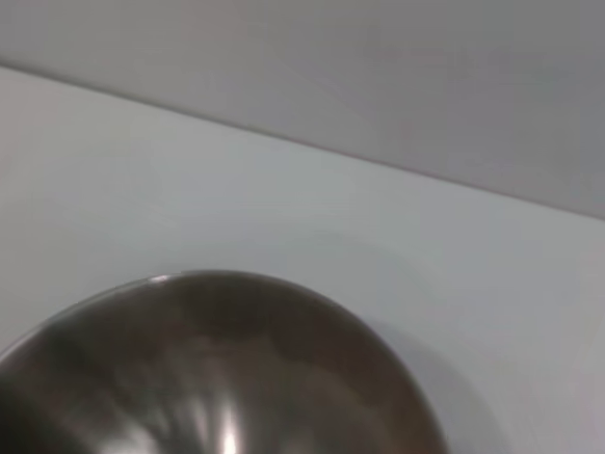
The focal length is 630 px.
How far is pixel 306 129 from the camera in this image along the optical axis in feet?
1.410

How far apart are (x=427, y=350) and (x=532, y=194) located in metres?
0.131

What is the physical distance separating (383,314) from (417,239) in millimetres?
56

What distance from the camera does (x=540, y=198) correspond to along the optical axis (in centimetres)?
39.7

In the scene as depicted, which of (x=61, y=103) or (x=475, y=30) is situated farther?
(x=61, y=103)

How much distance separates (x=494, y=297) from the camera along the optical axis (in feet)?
1.160

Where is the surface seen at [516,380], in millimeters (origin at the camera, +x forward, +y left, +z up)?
(323, -110, -79)

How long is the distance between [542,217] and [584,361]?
9.6 cm

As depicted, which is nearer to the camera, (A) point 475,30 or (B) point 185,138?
(A) point 475,30

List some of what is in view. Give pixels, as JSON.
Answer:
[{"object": "bowl", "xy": [220, 379]}]

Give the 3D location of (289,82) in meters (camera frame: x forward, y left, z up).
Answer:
(0.402, 0.008, 0.092)

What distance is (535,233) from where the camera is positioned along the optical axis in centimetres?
37.9

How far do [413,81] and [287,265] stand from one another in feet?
0.427

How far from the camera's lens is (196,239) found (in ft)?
1.271

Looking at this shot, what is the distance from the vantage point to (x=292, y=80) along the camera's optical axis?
1.309 ft

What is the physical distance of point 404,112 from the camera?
384 mm

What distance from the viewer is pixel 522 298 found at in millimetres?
352
